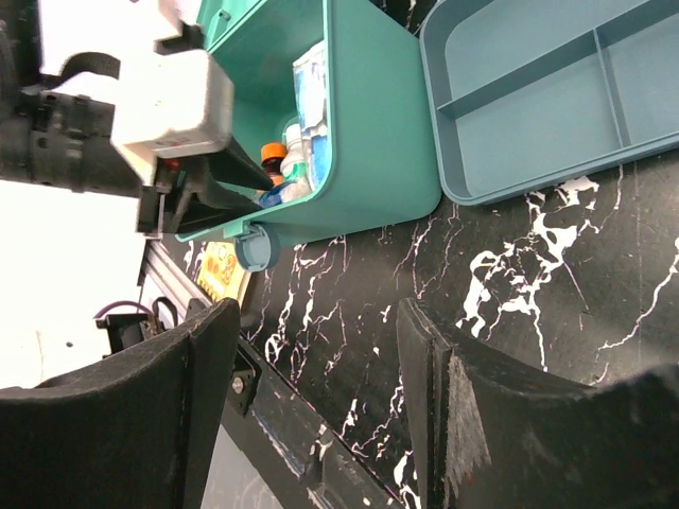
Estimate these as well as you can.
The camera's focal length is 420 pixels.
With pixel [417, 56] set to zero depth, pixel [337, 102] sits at -7.3 centimeters.
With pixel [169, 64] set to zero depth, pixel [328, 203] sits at 7.0 centimeters.
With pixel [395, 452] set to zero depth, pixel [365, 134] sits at -8.7 centimeters.
